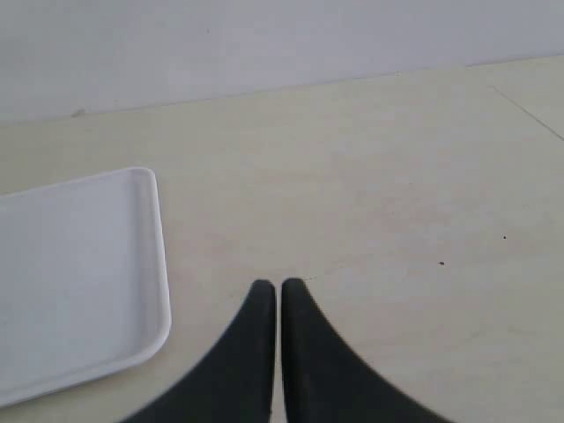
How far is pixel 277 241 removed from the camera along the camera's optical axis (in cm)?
37.8

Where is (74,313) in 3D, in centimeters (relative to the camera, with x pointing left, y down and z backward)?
(15.7, 9.1, -33.3)

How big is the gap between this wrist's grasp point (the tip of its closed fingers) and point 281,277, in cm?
22.5

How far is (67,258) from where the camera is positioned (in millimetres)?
385

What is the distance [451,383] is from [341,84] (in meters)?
0.48

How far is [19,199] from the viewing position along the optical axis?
0.47 metres

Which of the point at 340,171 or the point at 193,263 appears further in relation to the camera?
the point at 340,171

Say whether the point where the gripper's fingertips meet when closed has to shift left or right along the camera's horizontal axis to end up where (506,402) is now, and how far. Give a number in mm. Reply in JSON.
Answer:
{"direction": "right", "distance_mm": 129}

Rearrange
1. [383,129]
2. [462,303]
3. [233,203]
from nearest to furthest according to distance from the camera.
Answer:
[462,303], [233,203], [383,129]

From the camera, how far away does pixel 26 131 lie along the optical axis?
0.61 m

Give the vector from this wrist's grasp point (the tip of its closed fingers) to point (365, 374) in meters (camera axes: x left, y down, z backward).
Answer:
(-0.015, -0.002, 0.047)

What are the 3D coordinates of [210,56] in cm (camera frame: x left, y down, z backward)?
(9.9, -19.0, -60.5)

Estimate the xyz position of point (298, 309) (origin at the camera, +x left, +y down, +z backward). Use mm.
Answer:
(-4, 26, -97)

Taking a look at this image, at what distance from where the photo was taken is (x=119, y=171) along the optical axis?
0.49 metres

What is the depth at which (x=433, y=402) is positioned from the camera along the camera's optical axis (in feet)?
0.83

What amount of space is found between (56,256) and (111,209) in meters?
0.07

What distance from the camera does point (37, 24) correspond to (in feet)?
1.81

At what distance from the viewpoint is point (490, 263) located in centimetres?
33.6

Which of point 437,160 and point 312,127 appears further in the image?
point 312,127

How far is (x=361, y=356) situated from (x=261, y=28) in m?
0.46

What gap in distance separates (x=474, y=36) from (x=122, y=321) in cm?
59.8

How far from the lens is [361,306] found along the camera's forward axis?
1.027 ft

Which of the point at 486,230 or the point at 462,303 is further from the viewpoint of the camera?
the point at 486,230

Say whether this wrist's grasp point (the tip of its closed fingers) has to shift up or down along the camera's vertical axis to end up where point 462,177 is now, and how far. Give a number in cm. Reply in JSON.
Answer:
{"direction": "up", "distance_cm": 4.8}

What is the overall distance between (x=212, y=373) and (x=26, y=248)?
397 millimetres

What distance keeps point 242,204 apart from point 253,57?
0.27 metres

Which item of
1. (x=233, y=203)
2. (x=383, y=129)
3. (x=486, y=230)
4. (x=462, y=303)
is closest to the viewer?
(x=462, y=303)
